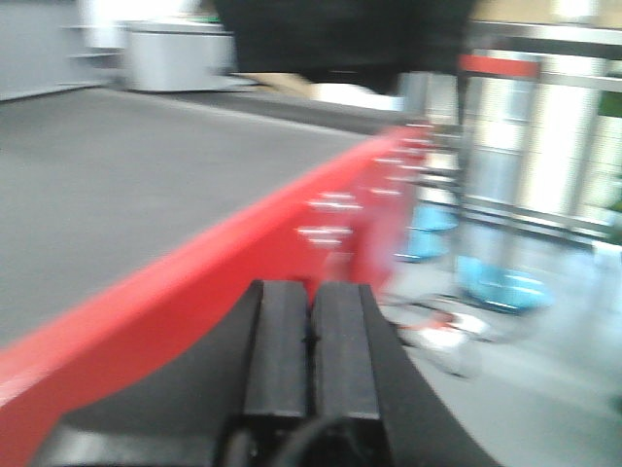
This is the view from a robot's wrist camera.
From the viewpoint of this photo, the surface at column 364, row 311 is 0.1m away.
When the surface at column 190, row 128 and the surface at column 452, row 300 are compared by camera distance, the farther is the surface at column 452, row 300.
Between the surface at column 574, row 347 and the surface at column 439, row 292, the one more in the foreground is the surface at column 574, row 347.
